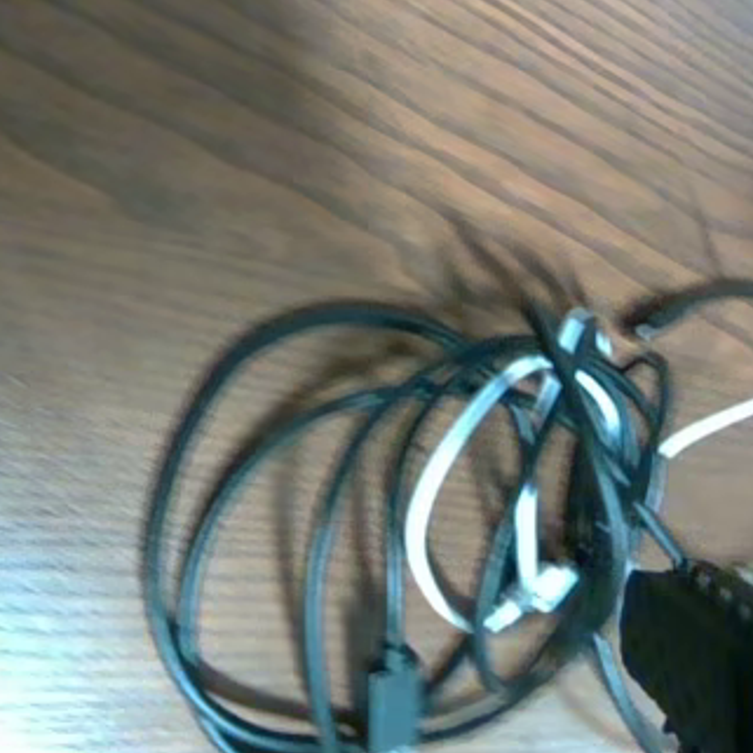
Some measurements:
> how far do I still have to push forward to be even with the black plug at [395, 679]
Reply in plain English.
The fingertips would draw even with the black plug at [395, 679] after a forward move of 0.070 m.
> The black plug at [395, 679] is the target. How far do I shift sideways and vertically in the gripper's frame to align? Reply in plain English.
The in-plane displacement from the gripper axis to the black plug at [395, 679] amounts to 0.026 m to the right and 0.095 m down.
